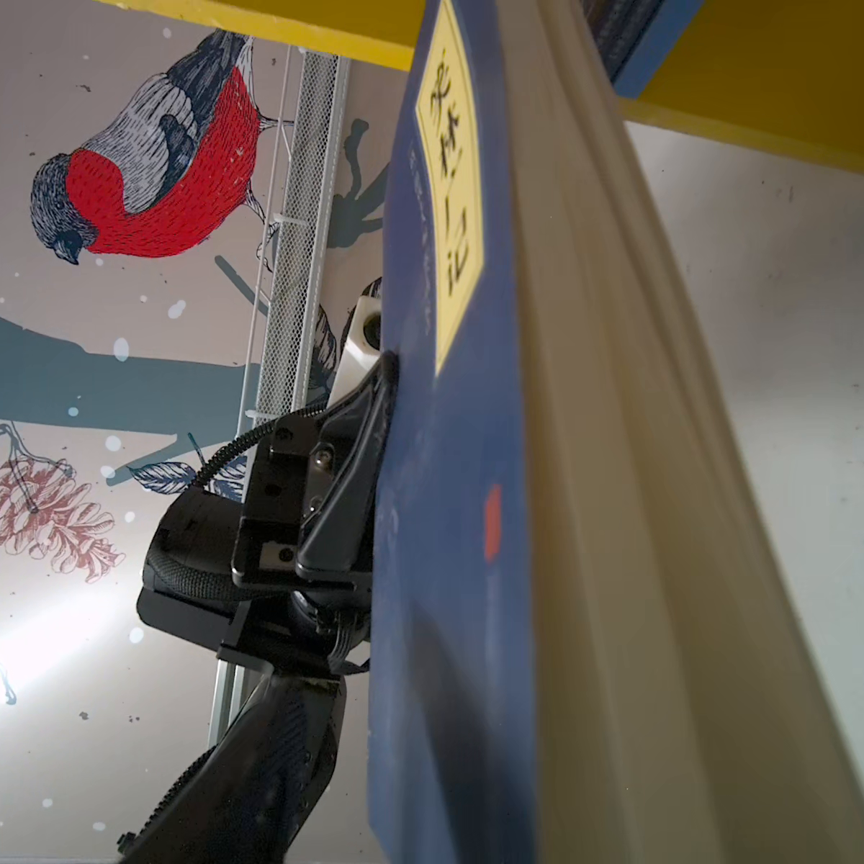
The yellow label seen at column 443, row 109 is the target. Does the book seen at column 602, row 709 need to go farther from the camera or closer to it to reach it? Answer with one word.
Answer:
farther
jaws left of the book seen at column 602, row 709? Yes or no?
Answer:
yes
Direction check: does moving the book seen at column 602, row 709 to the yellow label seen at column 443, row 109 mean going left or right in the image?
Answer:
left
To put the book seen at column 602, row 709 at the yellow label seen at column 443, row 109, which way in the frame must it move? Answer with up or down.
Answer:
up
